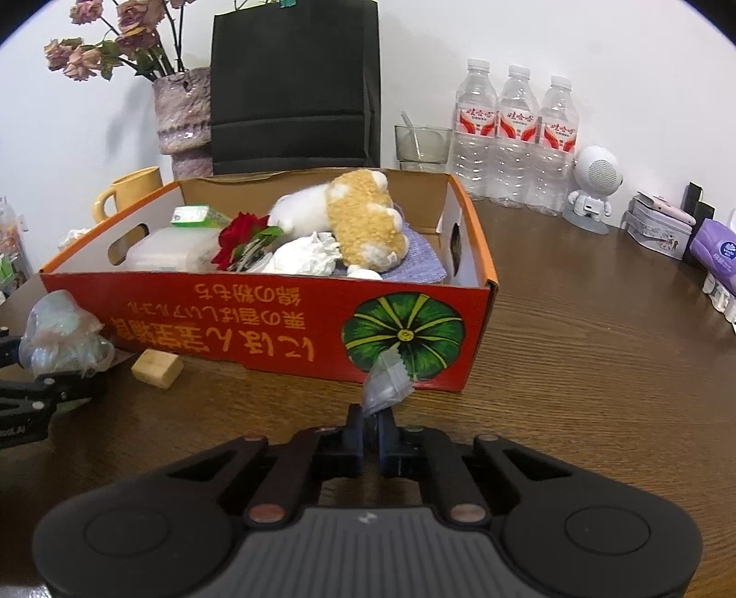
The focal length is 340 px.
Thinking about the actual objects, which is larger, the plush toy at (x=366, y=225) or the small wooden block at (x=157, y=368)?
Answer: plush toy
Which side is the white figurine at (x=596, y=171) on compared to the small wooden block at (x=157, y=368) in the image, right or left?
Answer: right
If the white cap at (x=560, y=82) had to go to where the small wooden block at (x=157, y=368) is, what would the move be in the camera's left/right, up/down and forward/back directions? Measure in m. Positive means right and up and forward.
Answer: (-0.408, -0.383, -0.150)
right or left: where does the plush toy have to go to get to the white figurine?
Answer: right
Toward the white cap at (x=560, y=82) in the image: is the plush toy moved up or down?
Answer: up
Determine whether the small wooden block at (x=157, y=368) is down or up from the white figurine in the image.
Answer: down
